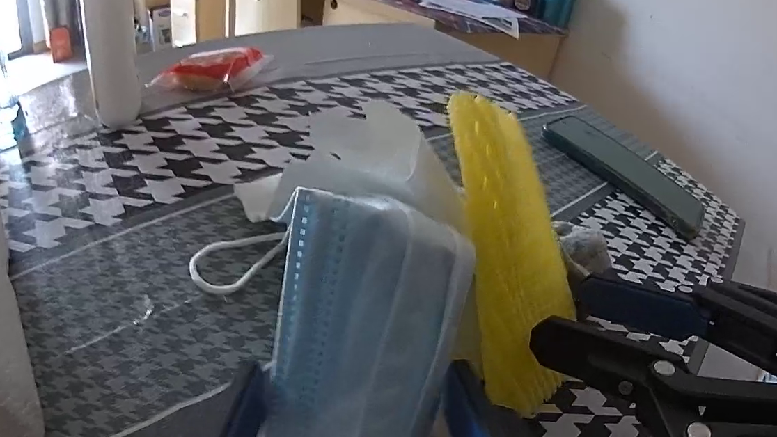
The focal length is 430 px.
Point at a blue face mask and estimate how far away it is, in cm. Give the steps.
Location: (370, 303)
Edge pixels: (272, 355), (444, 379)
Apparent size = √((444 − 272)² + (379 − 355)²) = 174 px
True size ≈ 4.6 cm
Depth = focal length × true size / apparent size = 430 × 4.6 / 174 = 11.4 cm
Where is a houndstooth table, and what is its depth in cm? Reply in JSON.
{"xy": [182, 164], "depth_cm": 24.6}
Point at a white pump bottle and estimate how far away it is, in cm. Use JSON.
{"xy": [108, 18], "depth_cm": 21.7}
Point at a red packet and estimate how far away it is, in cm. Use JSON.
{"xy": [211, 66], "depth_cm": 31.5}
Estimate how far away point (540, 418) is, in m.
0.154
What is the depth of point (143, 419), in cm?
13.4
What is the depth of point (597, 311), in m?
0.163
